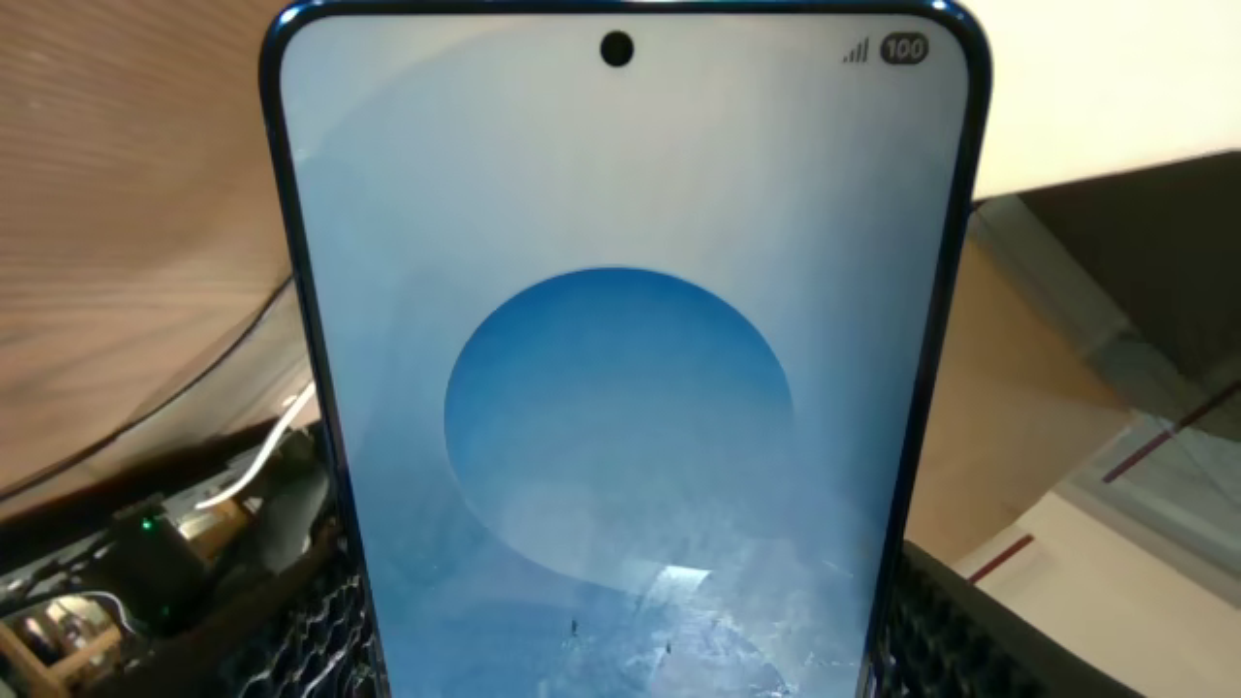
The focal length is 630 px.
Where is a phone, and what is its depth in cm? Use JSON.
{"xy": [627, 196], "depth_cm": 6.6}
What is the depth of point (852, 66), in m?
0.06
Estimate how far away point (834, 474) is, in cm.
7.7
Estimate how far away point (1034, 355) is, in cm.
89.0
